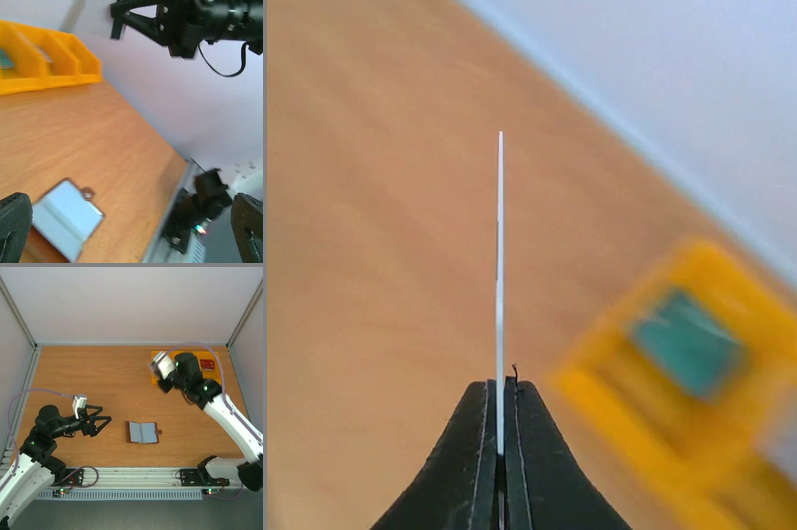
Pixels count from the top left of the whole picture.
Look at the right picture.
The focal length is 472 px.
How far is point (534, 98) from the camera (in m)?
0.555
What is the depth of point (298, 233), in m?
0.403
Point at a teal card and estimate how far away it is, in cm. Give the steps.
Position in the image: (688, 342)
Opposite edges: (651, 310), (726, 379)
Span in the image = sqrt((726 - 651)^2 + (379 - 310)^2) = 102 px
Real span ≈ 8.6 cm
Depth = focal length * real span / span in the image = 472 * 8.6 / 102 = 39.8 cm
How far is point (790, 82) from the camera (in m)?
0.420
